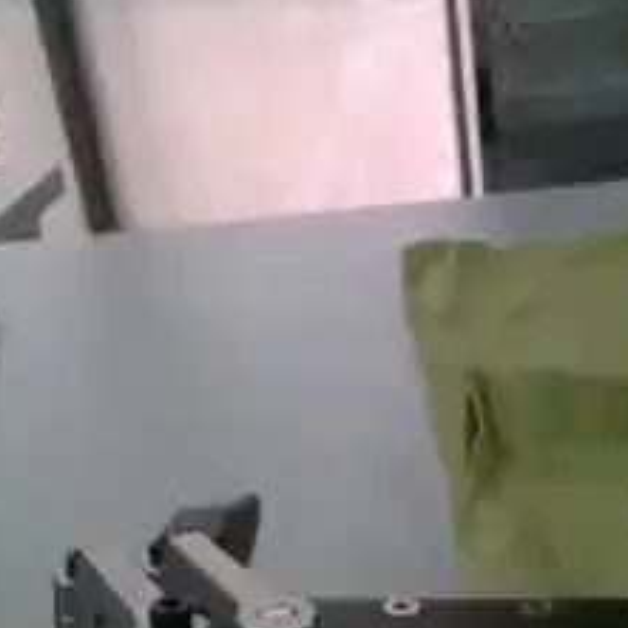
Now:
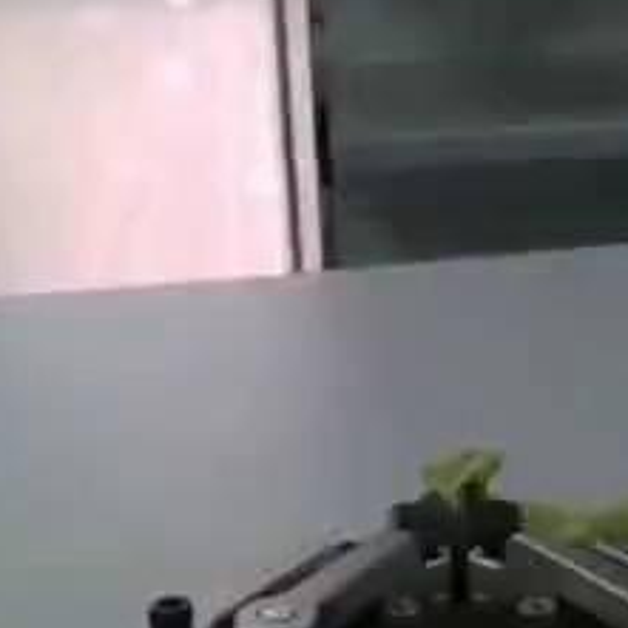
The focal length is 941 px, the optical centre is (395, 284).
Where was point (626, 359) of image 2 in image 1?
out of view
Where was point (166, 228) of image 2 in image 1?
[347, 198]
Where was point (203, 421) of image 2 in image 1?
[330, 325]
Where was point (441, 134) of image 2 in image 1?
[610, 84]
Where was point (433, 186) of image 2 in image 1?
[610, 145]
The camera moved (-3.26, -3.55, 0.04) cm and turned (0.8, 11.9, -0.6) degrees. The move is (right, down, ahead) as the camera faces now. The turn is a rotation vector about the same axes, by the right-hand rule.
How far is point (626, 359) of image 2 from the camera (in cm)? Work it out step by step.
Same point in image 1: out of view, so can't triangulate
Estimated depth: about 44.8 cm
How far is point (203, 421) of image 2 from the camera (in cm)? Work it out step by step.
Same point in image 1: (330, 325)
Lens distortion: small
Without the rotation = (330, 325) rotated by (-0.8, -11.9, 0.6) degrees = (127, 338)
Parallax in y = 338 - 421 = -83 px
Pixels from centre = 338 - 284 = 54 px
Depth = (focal length * move down - pixels from centre * move ahead) / parallax = (941 * (-3.55) - 54 * 0.04) / (-83) = (-3340.55 - 2.16) / (-83) = -3342.71 / (-83) = 40.3 cm
